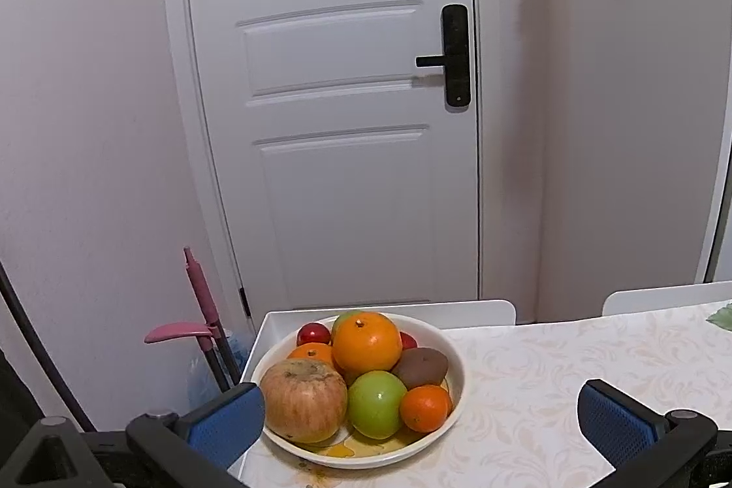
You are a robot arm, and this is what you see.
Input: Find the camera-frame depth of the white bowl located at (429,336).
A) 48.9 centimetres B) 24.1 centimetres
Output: A)
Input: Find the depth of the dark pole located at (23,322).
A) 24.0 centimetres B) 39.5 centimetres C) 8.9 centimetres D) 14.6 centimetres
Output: B)
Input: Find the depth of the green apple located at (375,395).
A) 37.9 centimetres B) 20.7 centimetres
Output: A)
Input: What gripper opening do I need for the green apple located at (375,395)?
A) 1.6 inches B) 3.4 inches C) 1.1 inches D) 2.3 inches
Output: A)
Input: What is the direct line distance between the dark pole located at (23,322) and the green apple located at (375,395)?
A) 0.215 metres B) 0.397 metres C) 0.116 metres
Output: B)
